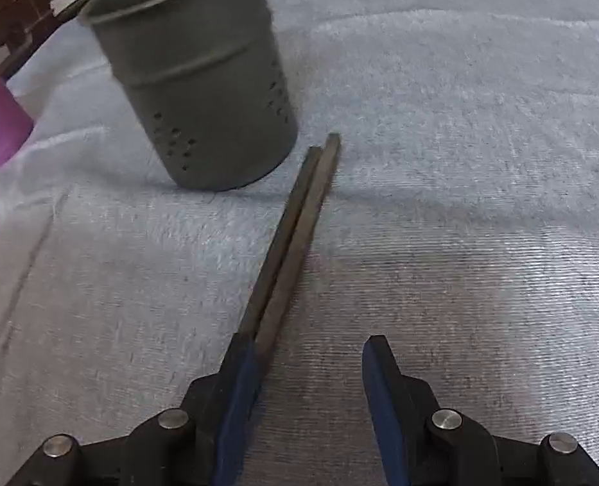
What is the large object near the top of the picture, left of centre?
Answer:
A grey bucket with small holes
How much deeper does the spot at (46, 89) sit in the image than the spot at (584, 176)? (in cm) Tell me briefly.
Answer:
16.3 cm behind.
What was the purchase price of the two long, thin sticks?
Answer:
The photo cannot show their price.
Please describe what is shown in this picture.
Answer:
Two long, thin brown sticks lie side by side on a greyish cloth near a grey bucket with small holes, with part of a purple object at the left edge and dark gripper fingers in the foreground.
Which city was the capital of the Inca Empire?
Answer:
The capital of the Inca Empire was Cusco.
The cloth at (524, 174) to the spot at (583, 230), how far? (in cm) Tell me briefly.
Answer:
Around 3.9 cm.
